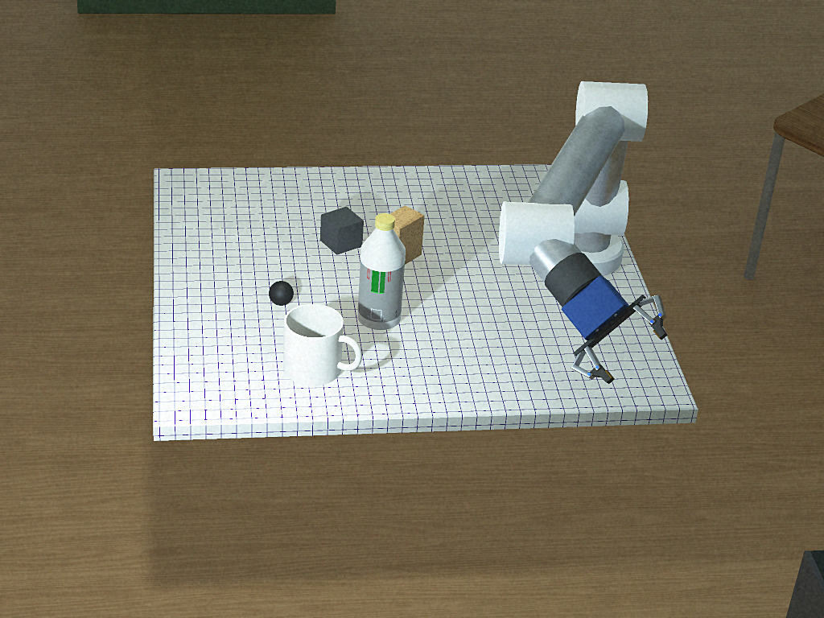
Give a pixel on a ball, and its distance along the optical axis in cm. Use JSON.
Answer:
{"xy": [281, 293], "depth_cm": 258.6}

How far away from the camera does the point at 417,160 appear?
15.238 feet

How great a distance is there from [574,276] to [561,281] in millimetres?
21

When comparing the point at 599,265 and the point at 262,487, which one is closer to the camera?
the point at 599,265

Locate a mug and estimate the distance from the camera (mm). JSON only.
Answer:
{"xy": [315, 345], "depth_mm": 2407}

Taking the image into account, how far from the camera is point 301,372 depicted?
96.03 inches

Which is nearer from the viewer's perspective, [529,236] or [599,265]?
[529,236]

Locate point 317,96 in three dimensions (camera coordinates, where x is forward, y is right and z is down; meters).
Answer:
(4.918, -0.285, -0.641)

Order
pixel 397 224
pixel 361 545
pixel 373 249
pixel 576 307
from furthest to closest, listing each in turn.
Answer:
1. pixel 361 545
2. pixel 397 224
3. pixel 373 249
4. pixel 576 307

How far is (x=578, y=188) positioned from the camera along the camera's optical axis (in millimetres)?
2432

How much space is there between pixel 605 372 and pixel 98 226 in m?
2.262

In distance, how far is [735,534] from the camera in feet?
11.344

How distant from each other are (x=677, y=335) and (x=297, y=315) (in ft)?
5.815

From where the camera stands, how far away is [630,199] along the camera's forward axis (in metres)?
4.545

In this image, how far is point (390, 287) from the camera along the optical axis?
2.532 metres

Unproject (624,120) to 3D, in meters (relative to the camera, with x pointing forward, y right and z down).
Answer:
(2.548, 0.332, -0.294)

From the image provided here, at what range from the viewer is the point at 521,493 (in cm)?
352.1

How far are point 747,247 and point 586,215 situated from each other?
1809 mm

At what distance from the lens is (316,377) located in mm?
2442
